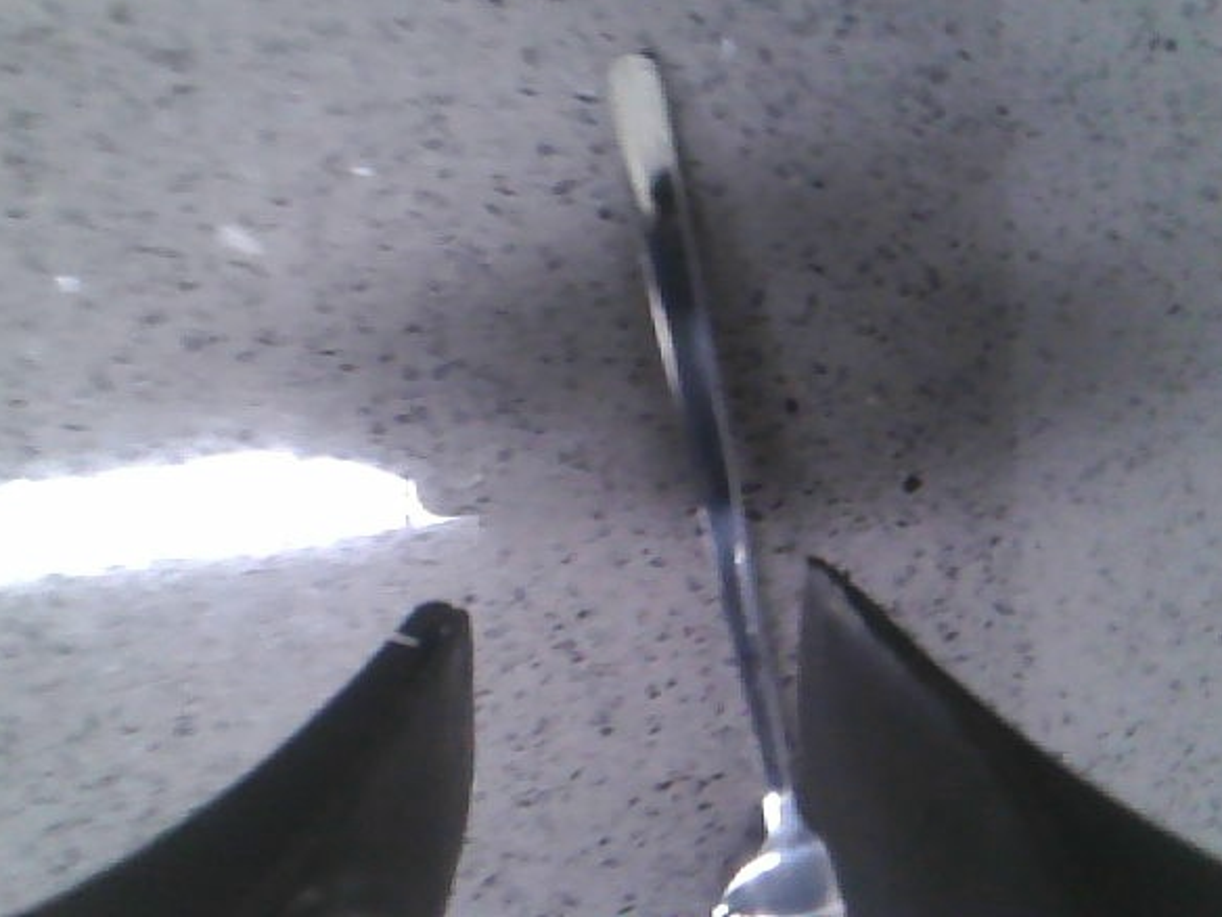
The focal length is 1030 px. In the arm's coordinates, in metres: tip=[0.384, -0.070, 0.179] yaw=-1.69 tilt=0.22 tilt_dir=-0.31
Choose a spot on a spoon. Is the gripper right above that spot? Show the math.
Spoon: pixel (787, 880)
Going straight down, the gripper lands at: (627, 512)
Offset right in the image ≈ 0.028 m
Offset up in the image ≈ -0.075 m
Image right, in the arm's axes = (cos(yaw), sin(yaw)) = (cos(-1.69), sin(-1.69)) = (-0.119, -0.993)
Image up, in the arm's axes = (-sin(yaw), cos(yaw)) = (0.993, -0.119)
Move = offset right × image right + offset up × image up = 0.028 × (-0.119, -0.993) + (-0.075) × (0.993, -0.119) = (-0.078, -0.019) m
Goal = tip + move = (0.384, -0.070) + (-0.078, -0.019) = (0.306, -0.089) m
Length of the move = √((-0.078)² + (-0.019)²) = 0.080 m
Lined up (within 0.02 m)? 0.080 ≥ 0.02, so no
